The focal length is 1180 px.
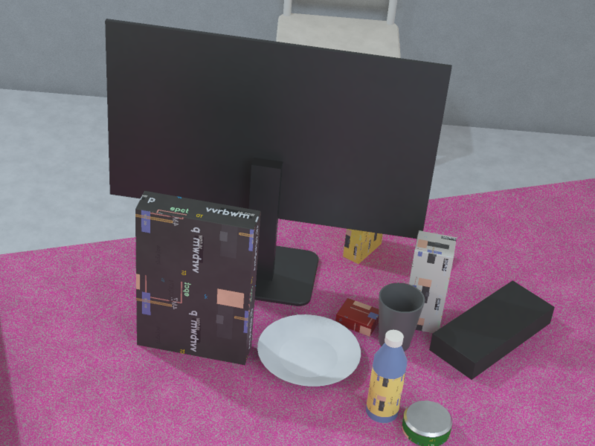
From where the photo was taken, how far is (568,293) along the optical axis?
2386 millimetres

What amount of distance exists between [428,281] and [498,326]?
0.546 ft

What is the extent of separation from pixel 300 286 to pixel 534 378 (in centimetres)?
48.4

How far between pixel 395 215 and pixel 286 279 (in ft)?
0.876

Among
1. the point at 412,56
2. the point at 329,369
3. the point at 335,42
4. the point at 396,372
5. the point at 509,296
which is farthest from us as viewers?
the point at 412,56

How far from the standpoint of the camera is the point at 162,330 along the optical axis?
7.014 feet

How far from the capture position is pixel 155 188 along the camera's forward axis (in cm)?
227.0

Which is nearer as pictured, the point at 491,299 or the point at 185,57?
the point at 185,57

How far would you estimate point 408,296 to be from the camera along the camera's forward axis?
7.233ft

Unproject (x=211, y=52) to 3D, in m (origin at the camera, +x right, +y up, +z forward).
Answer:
(-0.151, 0.301, 2.074)

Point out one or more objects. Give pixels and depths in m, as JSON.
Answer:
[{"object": "box", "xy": [432, 276], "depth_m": 2.178}, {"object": "bottle", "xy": [387, 379], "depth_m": 1.999}]

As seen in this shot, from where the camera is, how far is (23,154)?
4273 millimetres

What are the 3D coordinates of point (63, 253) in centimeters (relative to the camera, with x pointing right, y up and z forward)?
(-47.1, -6.1, 236.9)

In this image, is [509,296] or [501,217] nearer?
[509,296]

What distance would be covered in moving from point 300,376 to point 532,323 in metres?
0.462

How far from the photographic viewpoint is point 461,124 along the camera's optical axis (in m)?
4.649

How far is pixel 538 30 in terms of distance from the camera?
172.78 inches

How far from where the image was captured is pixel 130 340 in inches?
85.93
